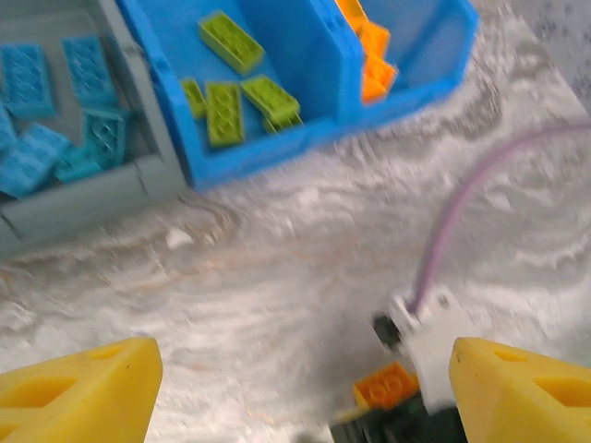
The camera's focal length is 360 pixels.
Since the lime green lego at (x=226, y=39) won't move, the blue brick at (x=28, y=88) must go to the right in the image to meet it.
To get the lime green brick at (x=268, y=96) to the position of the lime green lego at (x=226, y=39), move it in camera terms 1.7 inches to the left, 2.5 inches up and 0.3 inches forward.
